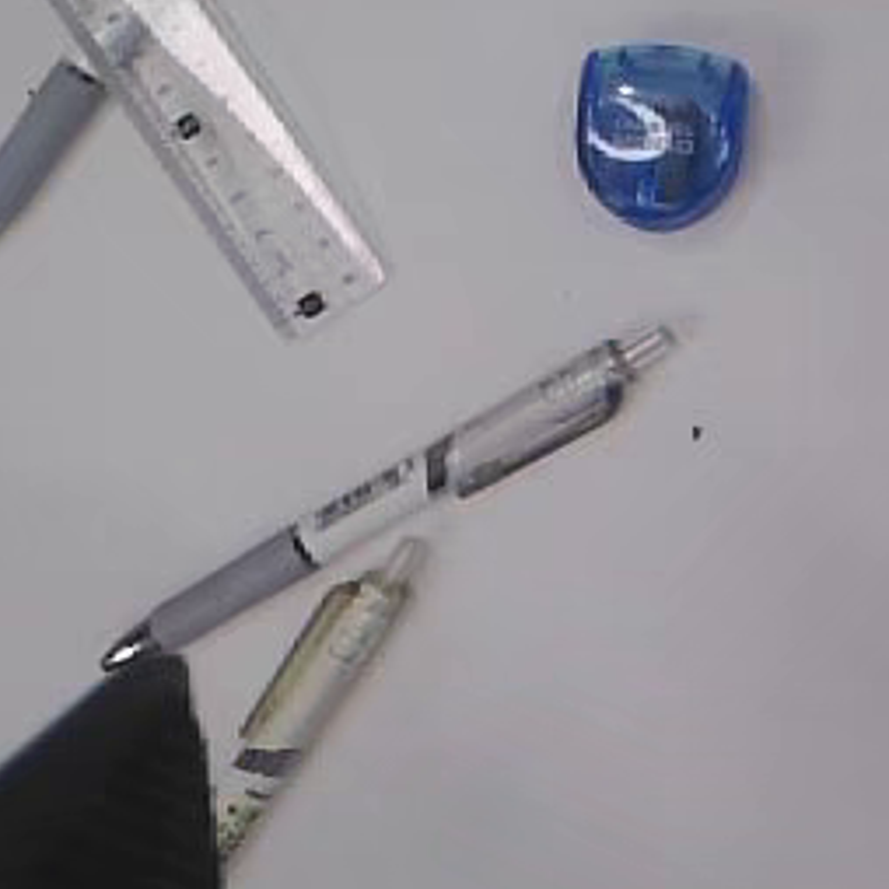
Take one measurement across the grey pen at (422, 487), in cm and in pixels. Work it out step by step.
Physical size ≈ 14.9 cm
Opposite edges: (113, 667), (673, 342)
Apparent size = sqrt((673 - 113)^2 + (667 - 342)^2) = 647 px
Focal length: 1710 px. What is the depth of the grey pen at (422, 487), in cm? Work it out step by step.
Distance = focal length * physical size / apparent size = 1710 * 14.9 / 647 = 39.4 cm
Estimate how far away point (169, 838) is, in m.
0.11
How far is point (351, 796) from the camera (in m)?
0.39
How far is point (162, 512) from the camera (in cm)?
40.2
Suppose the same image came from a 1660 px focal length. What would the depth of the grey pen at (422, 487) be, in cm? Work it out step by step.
Distance = focal length * physical size / apparent size = 1660 * 14.9 / 647 = 38.2 cm
